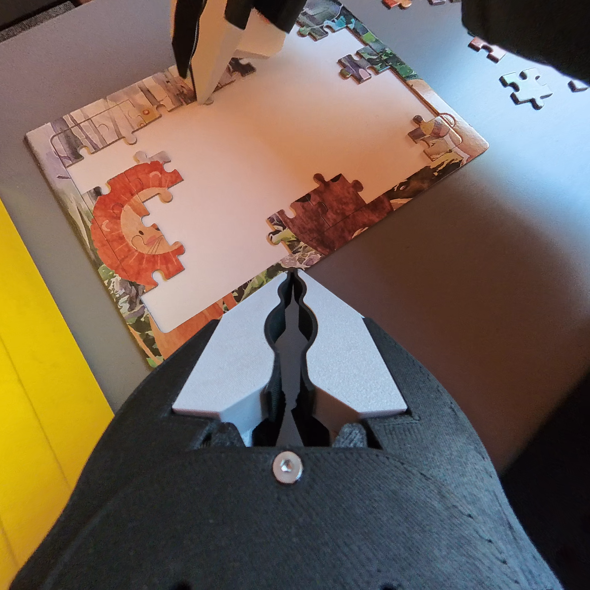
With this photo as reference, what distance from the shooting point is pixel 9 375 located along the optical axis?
0.102m

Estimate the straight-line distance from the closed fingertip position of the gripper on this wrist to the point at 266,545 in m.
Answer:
0.125

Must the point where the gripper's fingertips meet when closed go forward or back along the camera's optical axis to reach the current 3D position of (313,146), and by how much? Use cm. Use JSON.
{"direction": "forward", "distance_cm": 4.4}

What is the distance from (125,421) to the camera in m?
0.062

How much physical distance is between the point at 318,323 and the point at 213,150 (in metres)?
0.175

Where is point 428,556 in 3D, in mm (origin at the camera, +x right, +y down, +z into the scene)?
(21, 42, 40)

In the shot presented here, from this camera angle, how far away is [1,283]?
130 millimetres

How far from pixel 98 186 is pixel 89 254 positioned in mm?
55

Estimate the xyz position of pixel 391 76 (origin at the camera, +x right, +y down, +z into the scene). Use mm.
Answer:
(84, -191, 216)

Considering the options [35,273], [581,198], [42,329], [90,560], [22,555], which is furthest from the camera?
[581,198]

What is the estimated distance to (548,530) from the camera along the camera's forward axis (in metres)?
0.124

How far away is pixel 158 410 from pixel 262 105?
23.4 cm

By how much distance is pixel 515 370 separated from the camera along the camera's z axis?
0.159 m

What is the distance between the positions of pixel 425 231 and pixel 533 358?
0.108 meters

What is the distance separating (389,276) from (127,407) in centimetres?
16.0

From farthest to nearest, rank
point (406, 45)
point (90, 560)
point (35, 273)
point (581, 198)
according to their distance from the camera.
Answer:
point (406, 45), point (581, 198), point (35, 273), point (90, 560)

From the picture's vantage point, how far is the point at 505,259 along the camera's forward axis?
0.177 m

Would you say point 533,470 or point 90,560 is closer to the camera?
point 90,560

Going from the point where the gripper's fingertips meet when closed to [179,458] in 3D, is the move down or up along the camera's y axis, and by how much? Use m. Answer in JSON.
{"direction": "down", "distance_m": 0.049}

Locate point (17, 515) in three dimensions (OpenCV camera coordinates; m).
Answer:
(-0.086, 0.068, 0.077)

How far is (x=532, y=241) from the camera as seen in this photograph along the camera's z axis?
18.1 centimetres

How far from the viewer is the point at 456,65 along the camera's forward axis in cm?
22.0

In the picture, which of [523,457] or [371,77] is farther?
[371,77]

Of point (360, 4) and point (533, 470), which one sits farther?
point (360, 4)

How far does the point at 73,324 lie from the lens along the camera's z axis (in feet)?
0.527

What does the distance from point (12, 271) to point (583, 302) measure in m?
0.363

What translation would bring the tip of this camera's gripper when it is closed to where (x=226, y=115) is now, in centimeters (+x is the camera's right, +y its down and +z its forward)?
(-5.5, -13.2, 4.9)
